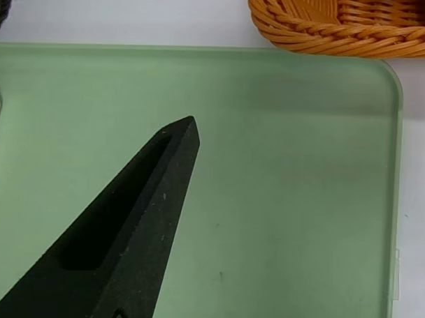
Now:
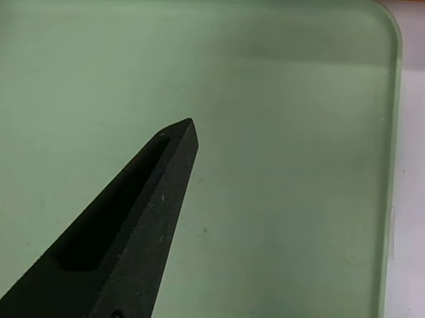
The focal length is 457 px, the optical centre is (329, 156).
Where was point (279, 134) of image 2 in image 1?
[289, 182]
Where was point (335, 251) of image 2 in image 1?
[342, 294]
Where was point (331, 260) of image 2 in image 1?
[339, 303]
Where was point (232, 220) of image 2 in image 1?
[245, 265]
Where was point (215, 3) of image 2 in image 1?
[228, 59]
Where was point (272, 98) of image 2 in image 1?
[281, 148]
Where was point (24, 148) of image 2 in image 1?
[48, 197]
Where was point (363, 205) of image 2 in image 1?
[369, 249]
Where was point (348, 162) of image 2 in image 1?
[354, 209]
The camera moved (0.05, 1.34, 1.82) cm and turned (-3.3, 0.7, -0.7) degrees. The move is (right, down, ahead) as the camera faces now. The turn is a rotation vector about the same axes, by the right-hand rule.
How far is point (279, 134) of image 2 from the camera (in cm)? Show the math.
Same point in image 1: (289, 182)
Lens distortion: small
With the camera's turn undone = (289, 182) rotated by (3.3, -0.7, 0.7) degrees = (283, 155)
Parallax in y = 155 - 134 = 21 px
Pixels from centre = 155 - 156 = -1 px
Depth = (focal length * move down - pixels from centre * move ahead) / parallax = (457 * 1.34 - (-1) * 1.82) / 21 = (612.38 - (-1.82)) / 21 = 614.2 / 21 = 29.2 cm
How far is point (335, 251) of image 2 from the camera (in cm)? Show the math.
Same point in image 1: (342, 294)
Lens distortion: small
With the camera's turn undone = (342, 294) rotated by (3.3, -0.7, 0.7) degrees = (335, 266)
Parallax in y = 266 - 251 = 15 px
Pixels from centre = 266 - 156 = 110 px
Depth = (focal length * move down - pixels from centre * move ahead) / parallax = (457 * 1.34 - 110 * 1.82) / 15 = (612.38 - 200.2) / 15 = 412.18 / 15 = 27.5 cm
